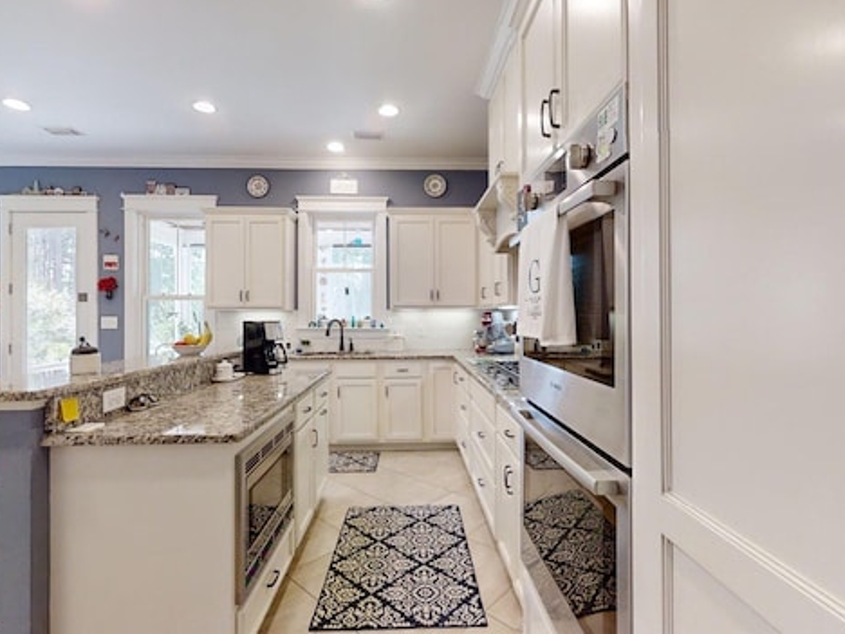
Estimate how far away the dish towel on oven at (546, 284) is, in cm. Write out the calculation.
Opposite edges: (550, 205), (550, 346)
Actual span ≈ 35.9 cm
Span in pixels = 346 - 205 = 141 px
Focal length ≈ 460 px
Depth = focal length × actual span / span in pixels = 460 × 35.9 / 141 = 117.1 cm
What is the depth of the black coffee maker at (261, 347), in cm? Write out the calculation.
Opposite edges: (263, 320), (263, 374)
Actual span ≈ 35.4 cm
Span in pixels = 374 - 320 = 54 px
Depth = focal length × actual span / span in pixels = 460 × 35.4 / 54 = 301.6 cm
